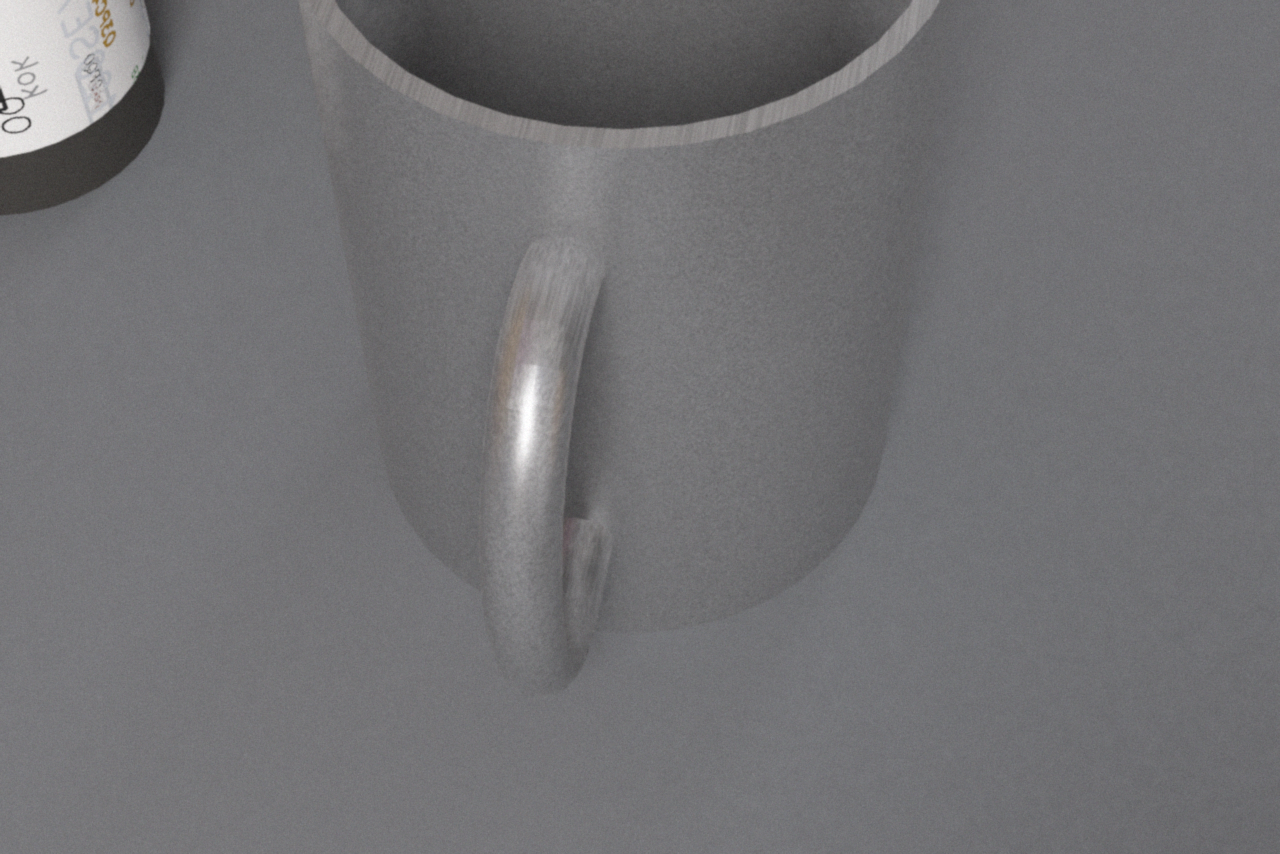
deeper object, pixel <982, 74> vs pixel <537, 564> = pixel <982, 74>
dist pixel <893, 483> to pixel <347, 45> (centimeters) = 13.4
pixel <347, 45> depth from viewpoint (centimeters) = 25.1
